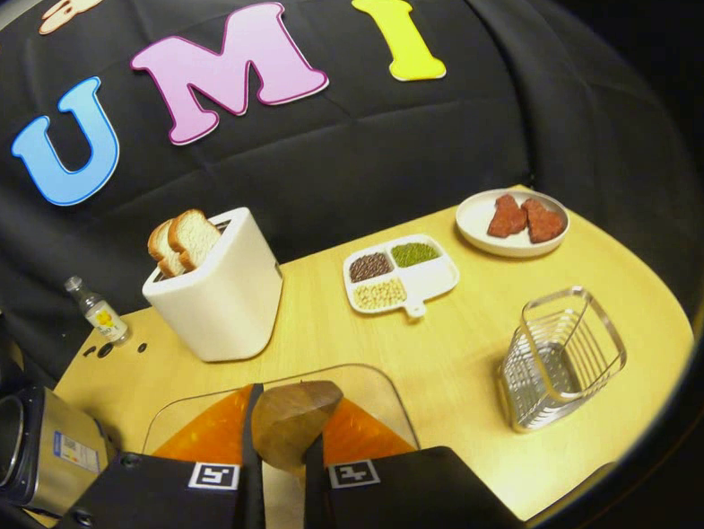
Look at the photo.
Operator: Quick one: the spot at x=461, y=365 or the spot at x=212, y=385, which is farther out from the camera?
Robot: The spot at x=212, y=385
Operator: Quick one: the spot at x=51, y=295 or the spot at x=230, y=248, which is farther out from the camera?
Robot: The spot at x=51, y=295
Operator: Quick one: the spot at x=378, y=91 or the spot at x=277, y=377, which is farther out from the camera?
Robot: The spot at x=378, y=91
Operator: Now find how far the spot at x=212, y=385 is from the spot at x=196, y=294. No need to be exact. Don't use digits.
Robot: Sixteen centimetres
